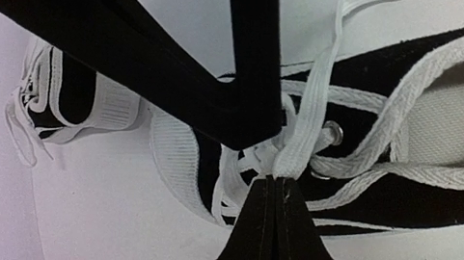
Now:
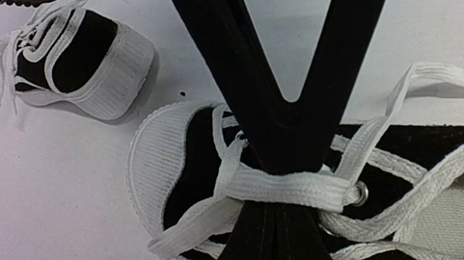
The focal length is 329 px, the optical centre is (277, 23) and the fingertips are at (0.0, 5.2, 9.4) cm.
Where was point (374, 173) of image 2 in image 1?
[342, 111]
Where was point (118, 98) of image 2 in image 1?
[125, 106]
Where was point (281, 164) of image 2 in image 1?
[244, 140]
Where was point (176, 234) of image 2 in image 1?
[216, 209]
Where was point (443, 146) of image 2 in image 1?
[397, 69]
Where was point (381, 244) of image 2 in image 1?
[373, 171]
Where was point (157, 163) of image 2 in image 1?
[176, 153]
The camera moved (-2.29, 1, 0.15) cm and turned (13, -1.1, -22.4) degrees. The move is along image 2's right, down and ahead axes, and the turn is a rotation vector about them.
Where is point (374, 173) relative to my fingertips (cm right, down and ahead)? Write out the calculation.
In image 1: (342, 111)
Lens distortion: too large to triangulate
Depth ~ 8.8 cm
Right of the camera ~ 2.9 cm
Down from the camera ~ 4.5 cm
From the fingertips = (right, down, depth) - fingertips = (2.9, 4.5, 8.8) - (0.0, 5.2, 9.4) = (2.9, -0.7, -0.6) cm
Is that point where the fingertips would close? maybe
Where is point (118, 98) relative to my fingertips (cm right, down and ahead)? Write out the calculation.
In image 1: (125, 106)
Lens distortion: too large to triangulate
Depth ~ 21.0 cm
Right of the camera ~ -11.3 cm
Down from the camera ~ 5.4 cm
From the fingertips = (right, down, depth) - fingertips = (-11.3, 5.4, 21.0) - (0.0, 5.2, 9.4) = (-11.3, 0.2, 11.6) cm
Is that point where the fingertips would close? no
